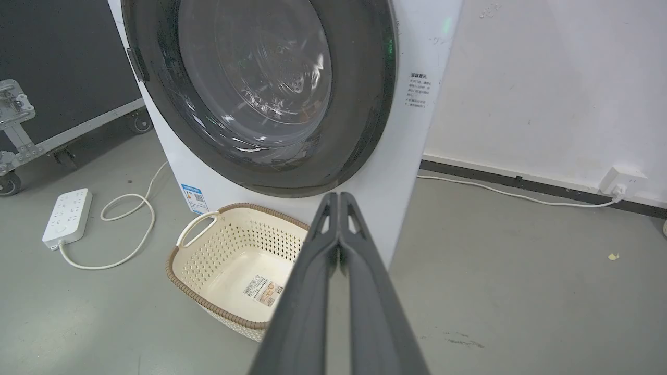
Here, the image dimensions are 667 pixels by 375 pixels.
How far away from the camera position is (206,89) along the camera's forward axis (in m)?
0.51

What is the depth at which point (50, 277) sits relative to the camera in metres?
0.63

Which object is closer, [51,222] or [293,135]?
[293,135]

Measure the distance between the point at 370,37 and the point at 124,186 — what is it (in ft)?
3.41

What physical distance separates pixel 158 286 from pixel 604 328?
1067 mm

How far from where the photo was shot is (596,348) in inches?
20.39

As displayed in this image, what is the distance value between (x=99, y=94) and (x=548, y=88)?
1603mm

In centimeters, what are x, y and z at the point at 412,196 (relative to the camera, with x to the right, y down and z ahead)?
(28.4, 3.9, 90.8)

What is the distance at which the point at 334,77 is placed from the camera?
367mm

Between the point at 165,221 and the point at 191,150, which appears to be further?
the point at 165,221

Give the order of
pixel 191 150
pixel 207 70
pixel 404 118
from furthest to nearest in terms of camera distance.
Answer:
pixel 191 150 → pixel 207 70 → pixel 404 118

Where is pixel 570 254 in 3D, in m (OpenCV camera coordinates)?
(0.690, 0.202, 0.713)

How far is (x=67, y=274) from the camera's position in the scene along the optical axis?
0.63 meters

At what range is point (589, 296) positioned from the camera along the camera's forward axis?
2.017 feet

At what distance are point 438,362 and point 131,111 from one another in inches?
57.43

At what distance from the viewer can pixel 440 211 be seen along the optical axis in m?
0.85

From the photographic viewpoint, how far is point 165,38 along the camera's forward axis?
1.450 feet

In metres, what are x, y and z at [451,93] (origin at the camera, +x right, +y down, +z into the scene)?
(0.391, -0.304, 0.834)

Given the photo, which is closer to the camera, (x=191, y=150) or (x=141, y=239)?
(x=191, y=150)

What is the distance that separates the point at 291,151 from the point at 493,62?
0.69 metres

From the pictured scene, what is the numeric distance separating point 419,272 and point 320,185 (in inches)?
15.61

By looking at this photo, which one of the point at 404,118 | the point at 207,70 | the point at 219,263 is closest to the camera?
the point at 404,118

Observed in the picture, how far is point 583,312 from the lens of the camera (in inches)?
22.95
